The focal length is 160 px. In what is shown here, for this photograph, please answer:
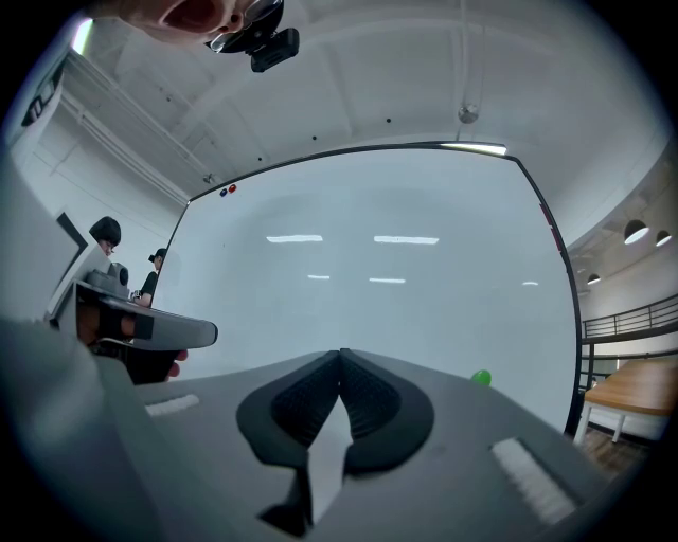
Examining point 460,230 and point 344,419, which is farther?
point 460,230

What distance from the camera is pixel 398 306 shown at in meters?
0.208

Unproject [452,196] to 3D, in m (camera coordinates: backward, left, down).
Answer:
(-0.240, -0.206, -0.135)

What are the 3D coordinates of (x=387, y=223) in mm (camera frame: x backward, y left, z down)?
(-251, -78, -77)

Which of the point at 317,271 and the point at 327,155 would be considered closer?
the point at 317,271

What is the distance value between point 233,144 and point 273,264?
9.248ft

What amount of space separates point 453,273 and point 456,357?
11.6 cm

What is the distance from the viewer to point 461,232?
21.7 centimetres

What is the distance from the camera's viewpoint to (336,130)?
169.4cm

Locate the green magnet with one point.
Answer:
(483,376)

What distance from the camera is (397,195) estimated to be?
10.41 inches

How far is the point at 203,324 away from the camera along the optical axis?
0.403 feet

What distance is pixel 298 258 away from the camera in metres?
0.269

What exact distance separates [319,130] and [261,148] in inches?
36.71

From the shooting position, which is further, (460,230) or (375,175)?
(375,175)

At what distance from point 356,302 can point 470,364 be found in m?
0.182

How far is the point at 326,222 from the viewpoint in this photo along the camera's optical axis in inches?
10.98

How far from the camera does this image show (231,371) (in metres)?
0.230
